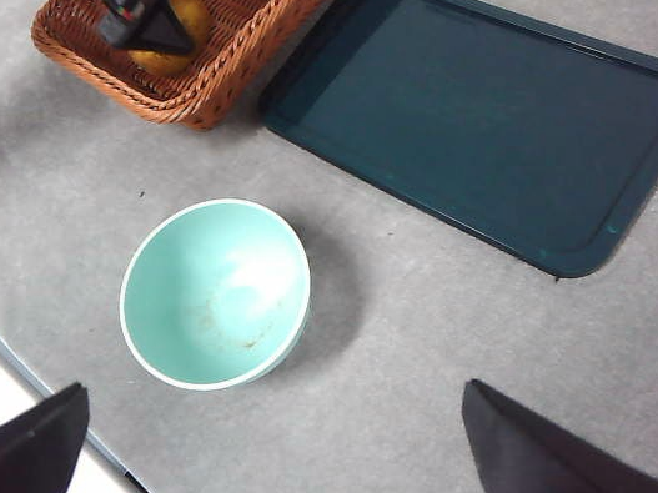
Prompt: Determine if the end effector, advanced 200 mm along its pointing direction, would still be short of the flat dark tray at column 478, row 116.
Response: yes

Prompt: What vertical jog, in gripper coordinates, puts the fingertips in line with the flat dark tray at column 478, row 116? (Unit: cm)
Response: up 2.6

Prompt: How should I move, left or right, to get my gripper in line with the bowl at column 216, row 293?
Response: left

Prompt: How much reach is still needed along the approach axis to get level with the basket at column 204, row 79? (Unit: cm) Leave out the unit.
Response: 30.4

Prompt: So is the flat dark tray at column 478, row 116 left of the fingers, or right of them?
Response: right

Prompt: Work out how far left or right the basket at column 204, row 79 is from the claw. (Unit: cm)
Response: left 5.0

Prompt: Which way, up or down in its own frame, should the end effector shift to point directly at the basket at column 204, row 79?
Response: up

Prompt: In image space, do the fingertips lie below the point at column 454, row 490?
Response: no

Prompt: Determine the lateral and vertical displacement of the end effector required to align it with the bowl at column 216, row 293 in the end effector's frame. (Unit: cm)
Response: left 4.2; down 8.9

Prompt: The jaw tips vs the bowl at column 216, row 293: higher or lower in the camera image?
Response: lower

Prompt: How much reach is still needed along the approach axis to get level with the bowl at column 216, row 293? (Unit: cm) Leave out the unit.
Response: 25.4

